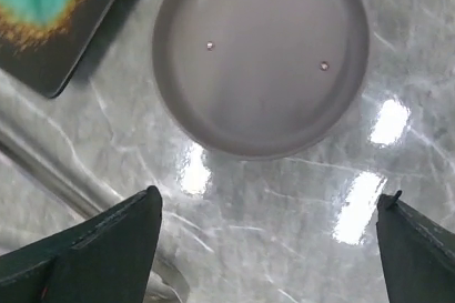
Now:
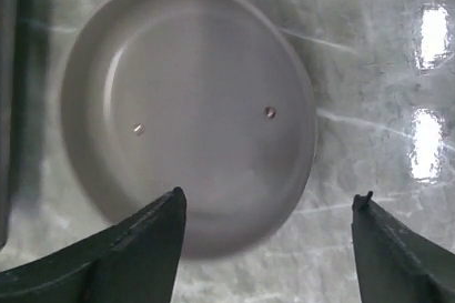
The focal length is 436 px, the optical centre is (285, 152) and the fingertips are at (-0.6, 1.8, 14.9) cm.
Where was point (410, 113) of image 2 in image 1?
[417, 111]
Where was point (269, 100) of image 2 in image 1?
[328, 57]
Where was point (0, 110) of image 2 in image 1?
out of view
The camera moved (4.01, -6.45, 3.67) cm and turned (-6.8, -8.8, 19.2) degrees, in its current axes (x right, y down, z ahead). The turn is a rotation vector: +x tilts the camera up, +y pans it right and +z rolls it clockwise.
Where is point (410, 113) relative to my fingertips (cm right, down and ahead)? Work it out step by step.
Same point in image 1: (417, 111)
Lens distortion: small
Without the rotation = (417, 111) rotated by (6.8, 8.8, -19.2) degrees = (465, -2)
Disparity in y = -2 - 113 = -115 px
Pixels from centre = -2 - 152 = -154 px
Depth = (focal length · move down - pixels from centre · move ahead) / disparity = (436 · (-6.45) - (-154) · 3.67) / (-115) = (-2812.2 - (-565.18)) / (-115) = -2247.02 / (-115) = 19.5 cm
Right of the camera = (x - centre x) · depth / focal length = (410 - 285) · 19.5 / 436 = 5.6 cm
Down from the camera = (y - centre y) · depth / focal length = (113 - 152) · 19.5 / 436 = -1.7 cm
Offset = (right, down, depth) - fingertips = (5.6, -1.7, 19.5) - (-0.6, 1.8, 14.9) = (6.2, -3.5, 4.6) cm
Between the fingers? no
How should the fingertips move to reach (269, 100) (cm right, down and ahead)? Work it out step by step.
Same point in image 1: (328, 57)
Lens distortion: small
Without the rotation = (328, 57) rotated by (6.8, 8.8, -19.2) degrees = (354, -22)
Disparity in y = -22 - 100 = -122 px
Pixels from centre = -22 - 152 = -174 px
Depth = (focal length · move down - pixels from centre · move ahead) / disparity = (436 · (-6.45) - (-174) · 3.67) / (-122) = (-2812.2 - (-638.58)) / (-122) = -2173.62 / (-122) = 17.8 cm
Right of the camera = (x - centre x) · depth / focal length = (269 - 285) · 17.8 / 436 = -0.7 cm
Down from the camera = (y - centre y) · depth / focal length = (100 - 152) · 17.8 / 436 = -2.1 cm
Offset = (right, down, depth) - fingertips = (-0.7, -2.1, 17.8) - (-0.6, 1.8, 14.9) = (-0.1, -3.9, 2.9) cm
Between the fingers? no
